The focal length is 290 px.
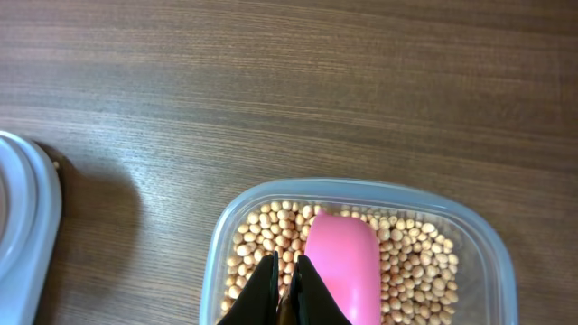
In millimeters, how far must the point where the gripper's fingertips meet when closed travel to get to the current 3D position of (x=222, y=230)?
81

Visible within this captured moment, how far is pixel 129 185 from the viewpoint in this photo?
0.850ft

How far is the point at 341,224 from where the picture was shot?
0.563 ft

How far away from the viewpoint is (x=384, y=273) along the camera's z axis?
188 mm

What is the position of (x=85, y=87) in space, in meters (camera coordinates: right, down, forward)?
(-0.199, -0.074, 0.288)

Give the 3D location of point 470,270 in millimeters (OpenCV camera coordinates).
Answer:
(106, 62, 166)

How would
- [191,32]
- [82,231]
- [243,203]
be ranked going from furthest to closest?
[191,32] > [82,231] > [243,203]

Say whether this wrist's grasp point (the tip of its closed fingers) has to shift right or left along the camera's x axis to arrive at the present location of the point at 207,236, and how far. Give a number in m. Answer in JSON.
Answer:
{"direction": "left", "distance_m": 0.065}

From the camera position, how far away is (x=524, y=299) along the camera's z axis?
20.5cm

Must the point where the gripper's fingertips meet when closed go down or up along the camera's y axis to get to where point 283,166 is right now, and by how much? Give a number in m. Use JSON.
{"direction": "up", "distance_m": 0.031}

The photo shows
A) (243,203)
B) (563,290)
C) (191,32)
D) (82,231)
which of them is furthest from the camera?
(191,32)

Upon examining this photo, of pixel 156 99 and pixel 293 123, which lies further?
pixel 156 99

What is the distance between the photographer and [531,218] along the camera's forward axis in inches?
8.47

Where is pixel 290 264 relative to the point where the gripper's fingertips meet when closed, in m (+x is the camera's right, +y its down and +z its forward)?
(0.003, 0.025, 0.075)

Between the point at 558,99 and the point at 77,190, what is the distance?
0.416 meters

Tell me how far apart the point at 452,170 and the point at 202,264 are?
213 mm

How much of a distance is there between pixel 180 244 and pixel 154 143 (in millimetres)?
94

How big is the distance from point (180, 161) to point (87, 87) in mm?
130

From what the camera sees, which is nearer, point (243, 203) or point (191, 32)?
point (243, 203)

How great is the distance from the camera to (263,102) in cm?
26.1

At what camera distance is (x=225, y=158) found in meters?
0.254

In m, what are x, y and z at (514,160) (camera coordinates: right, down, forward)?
(0.178, -0.001, 0.225)

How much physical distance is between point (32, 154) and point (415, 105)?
33.1cm

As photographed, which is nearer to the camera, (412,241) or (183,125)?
(412,241)

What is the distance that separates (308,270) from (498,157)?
22.1 cm

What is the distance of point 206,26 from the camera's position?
286 mm

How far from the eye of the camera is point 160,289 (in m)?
0.236
